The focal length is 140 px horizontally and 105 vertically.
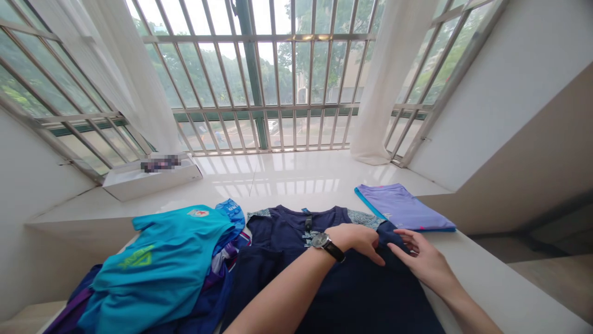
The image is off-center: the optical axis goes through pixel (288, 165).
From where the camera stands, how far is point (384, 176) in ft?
3.431

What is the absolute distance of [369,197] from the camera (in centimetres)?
50.4

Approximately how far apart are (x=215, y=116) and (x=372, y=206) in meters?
1.101

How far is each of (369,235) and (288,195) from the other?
132.3cm

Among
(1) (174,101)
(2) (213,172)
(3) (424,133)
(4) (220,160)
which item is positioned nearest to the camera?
(3) (424,133)

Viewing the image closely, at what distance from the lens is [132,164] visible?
36.85 inches

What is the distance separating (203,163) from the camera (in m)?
1.242

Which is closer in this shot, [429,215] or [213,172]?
[429,215]

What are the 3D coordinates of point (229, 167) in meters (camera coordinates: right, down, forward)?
(-0.544, 0.020, 1.320)

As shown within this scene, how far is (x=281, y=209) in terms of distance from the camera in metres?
0.481

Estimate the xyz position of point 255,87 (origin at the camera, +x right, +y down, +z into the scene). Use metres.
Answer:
(-0.204, -0.644, 0.889)

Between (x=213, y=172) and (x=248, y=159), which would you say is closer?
(x=248, y=159)

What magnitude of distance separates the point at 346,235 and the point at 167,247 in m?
0.355

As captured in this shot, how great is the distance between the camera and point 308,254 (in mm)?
263

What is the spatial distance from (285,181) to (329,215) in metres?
1.017

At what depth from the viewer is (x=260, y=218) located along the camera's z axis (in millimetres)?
437

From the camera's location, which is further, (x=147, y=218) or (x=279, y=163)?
(x=279, y=163)

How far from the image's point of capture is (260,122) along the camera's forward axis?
104.7 cm

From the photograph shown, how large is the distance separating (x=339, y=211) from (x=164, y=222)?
0.493 metres

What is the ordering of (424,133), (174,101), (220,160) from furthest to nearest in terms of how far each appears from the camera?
1. (220,160)
2. (174,101)
3. (424,133)

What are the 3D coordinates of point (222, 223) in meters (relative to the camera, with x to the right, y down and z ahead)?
(-0.181, 0.206, 0.391)

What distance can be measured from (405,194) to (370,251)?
340 millimetres

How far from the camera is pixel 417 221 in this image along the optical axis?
0.385 m
